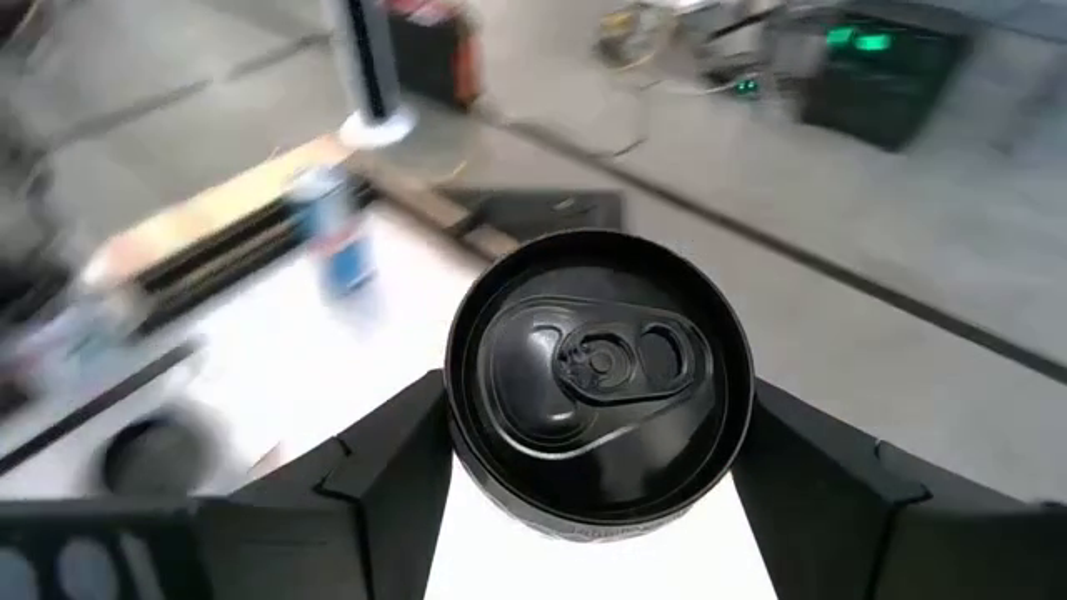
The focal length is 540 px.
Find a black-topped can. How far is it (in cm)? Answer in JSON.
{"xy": [597, 365], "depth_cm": 10.0}
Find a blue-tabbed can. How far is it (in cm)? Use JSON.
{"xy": [320, 197], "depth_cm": 50.2}
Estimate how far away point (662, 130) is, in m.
2.52
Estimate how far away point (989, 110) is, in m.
2.60
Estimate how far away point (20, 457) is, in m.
0.47
